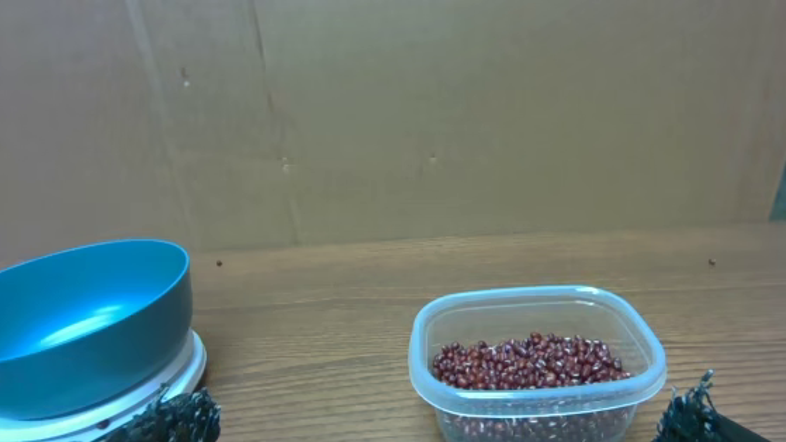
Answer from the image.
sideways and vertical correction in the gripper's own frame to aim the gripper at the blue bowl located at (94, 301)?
Aligning the claw with the blue bowl located at (94, 301) in the end effector's frame takes 309 millimeters left and 136 millimeters down.

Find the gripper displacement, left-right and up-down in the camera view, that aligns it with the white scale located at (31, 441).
Before approaching the white scale located at (31, 441), the arm must first move 272 millimeters left and 167 millimeters down.

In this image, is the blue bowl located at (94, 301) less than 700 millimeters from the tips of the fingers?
yes

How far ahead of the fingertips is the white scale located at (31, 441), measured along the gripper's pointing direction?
Along the tool axis, the white scale located at (31, 441) sits beyond the tool tip by 146 millimeters.

